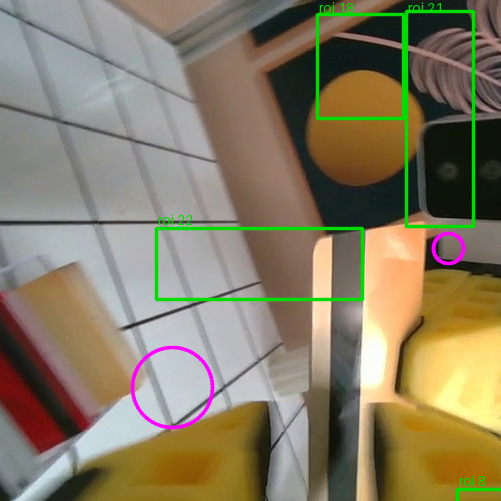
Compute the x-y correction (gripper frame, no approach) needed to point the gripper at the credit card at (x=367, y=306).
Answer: right by 1.0 cm / up by 2.3 cm
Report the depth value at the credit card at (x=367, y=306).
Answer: 9.3 cm
